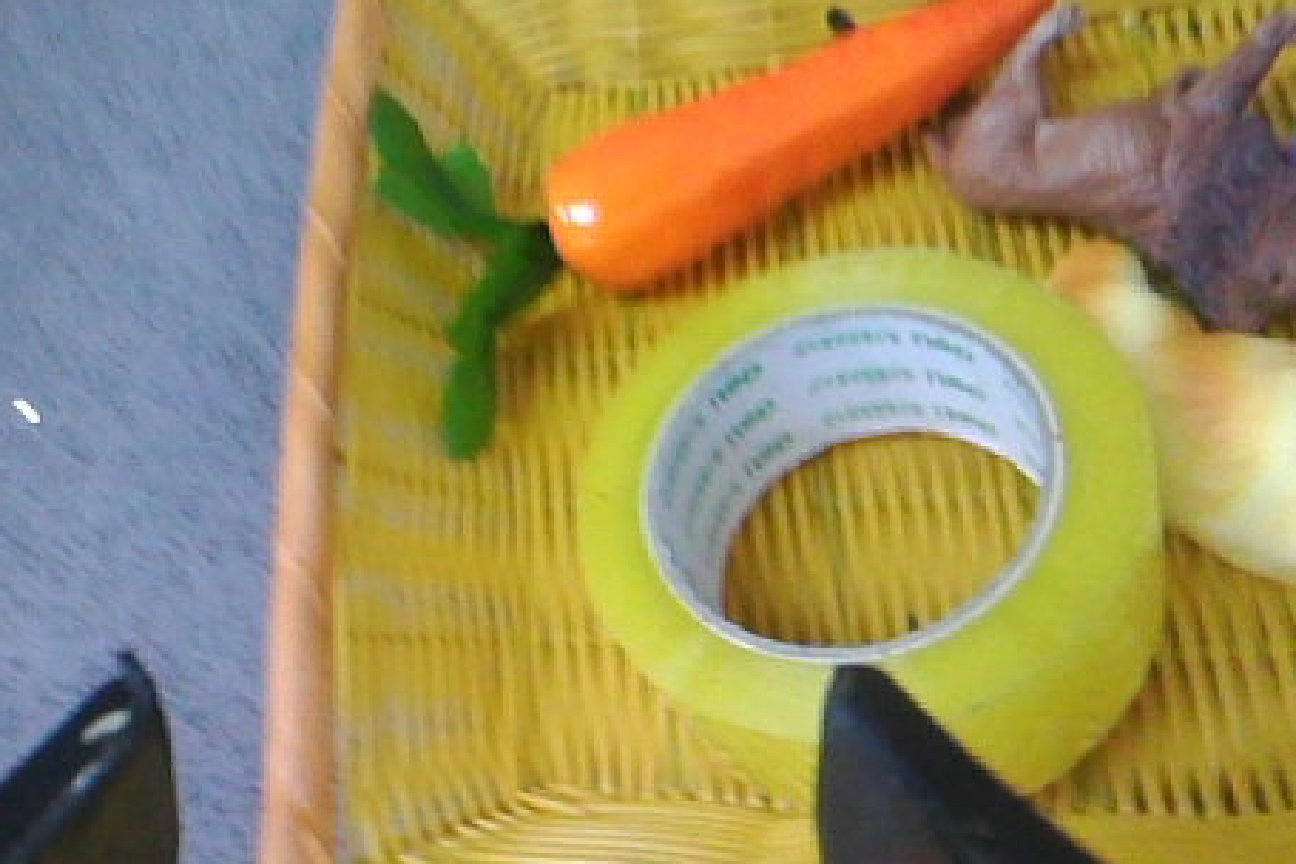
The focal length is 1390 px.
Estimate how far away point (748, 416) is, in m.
0.31
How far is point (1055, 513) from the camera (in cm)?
25.3
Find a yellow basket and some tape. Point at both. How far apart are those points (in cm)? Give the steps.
Yellow basket: pixel (487, 797), depth: about 29.9 cm
Tape: pixel (817, 356), depth: about 30.6 cm
Gap across the image: about 11.9 cm
Depth gap = 30.6 - 29.9 = 0.7 cm
Straight-line distance = sqrt(gap across the image^2 + depth gap^2) = sqrt(11.9^2 + 0.7^2) = 11.9 cm
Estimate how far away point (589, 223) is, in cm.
34.9
